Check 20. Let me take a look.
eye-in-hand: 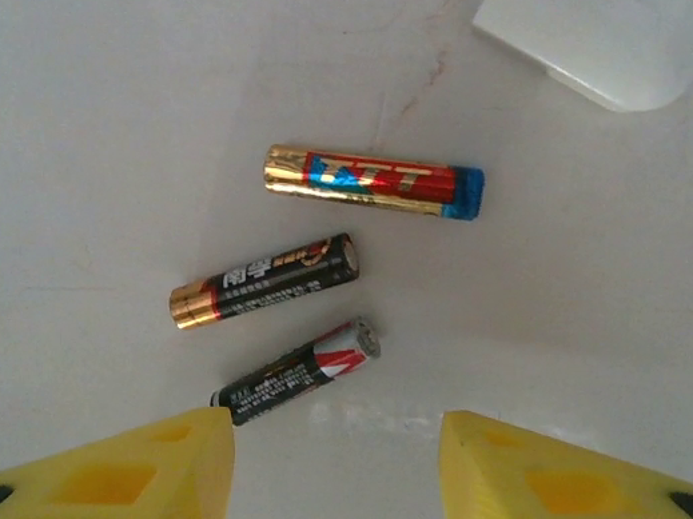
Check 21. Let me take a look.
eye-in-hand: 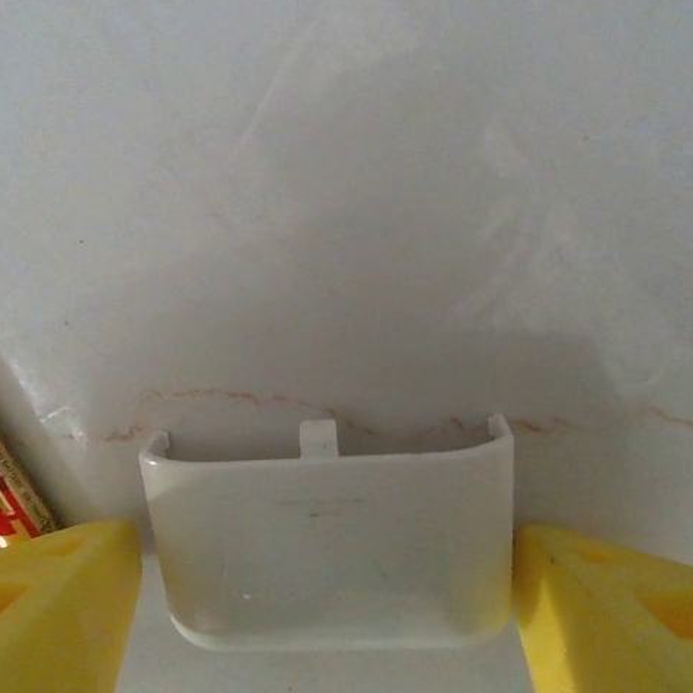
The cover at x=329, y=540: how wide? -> Width-wise, the cover at x=329, y=540 comes in at 3.2 centimetres.
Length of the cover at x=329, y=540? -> The longest visible dimension of the cover at x=329, y=540 is 5.0 centimetres.
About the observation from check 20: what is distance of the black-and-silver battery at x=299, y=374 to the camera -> The depth of the black-and-silver battery at x=299, y=374 is 11.4 centimetres.
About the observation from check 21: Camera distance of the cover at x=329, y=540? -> The estimated depth of the cover at x=329, y=540 from the camera is 7.6 centimetres.
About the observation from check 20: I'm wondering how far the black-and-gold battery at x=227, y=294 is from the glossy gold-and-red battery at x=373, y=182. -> The vector from the glossy gold-and-red battery at x=373, y=182 to the black-and-gold battery at x=227, y=294 has a length of 4.0 centimetres.
